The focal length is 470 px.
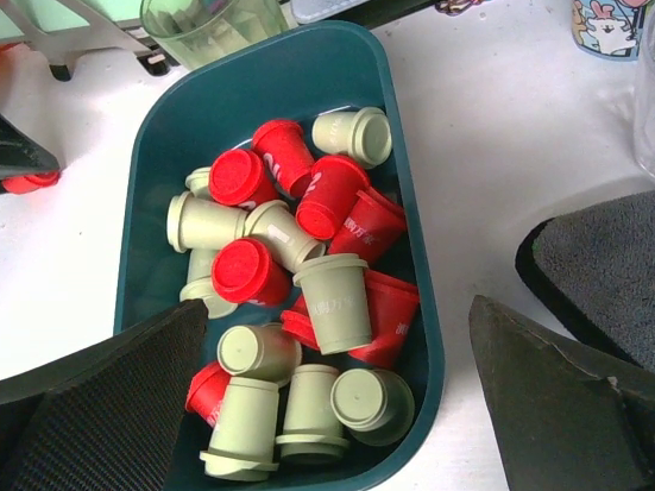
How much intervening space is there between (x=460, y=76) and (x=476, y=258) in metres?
0.124

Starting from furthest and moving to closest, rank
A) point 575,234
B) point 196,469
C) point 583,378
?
1. point 196,469
2. point 575,234
3. point 583,378

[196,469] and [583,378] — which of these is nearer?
[583,378]

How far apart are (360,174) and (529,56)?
0.131 metres

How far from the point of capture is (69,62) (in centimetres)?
46.9

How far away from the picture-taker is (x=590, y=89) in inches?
10.22

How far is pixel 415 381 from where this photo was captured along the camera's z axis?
237 millimetres

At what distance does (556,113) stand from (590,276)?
118 mm

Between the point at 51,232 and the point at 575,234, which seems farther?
the point at 51,232

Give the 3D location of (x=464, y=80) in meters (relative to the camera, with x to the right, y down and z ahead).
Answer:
(0.087, -0.105, 0.295)

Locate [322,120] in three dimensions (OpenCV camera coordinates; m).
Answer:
(-0.003, -0.076, 0.289)

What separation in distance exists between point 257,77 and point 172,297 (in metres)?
0.146

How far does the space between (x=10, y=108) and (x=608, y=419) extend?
0.600m

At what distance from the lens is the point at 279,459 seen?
22.0 centimetres

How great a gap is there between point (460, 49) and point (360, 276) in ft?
0.598

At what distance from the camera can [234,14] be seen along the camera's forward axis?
0.894ft

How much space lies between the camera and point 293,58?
28.5cm

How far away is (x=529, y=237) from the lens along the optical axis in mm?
219

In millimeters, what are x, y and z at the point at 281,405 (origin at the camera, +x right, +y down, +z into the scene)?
(-25, 86, 247)

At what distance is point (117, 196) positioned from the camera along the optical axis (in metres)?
0.380

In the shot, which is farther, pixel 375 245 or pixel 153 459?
pixel 375 245

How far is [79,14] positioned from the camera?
385 mm

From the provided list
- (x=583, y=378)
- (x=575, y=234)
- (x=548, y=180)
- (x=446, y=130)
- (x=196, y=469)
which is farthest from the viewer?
(x=446, y=130)
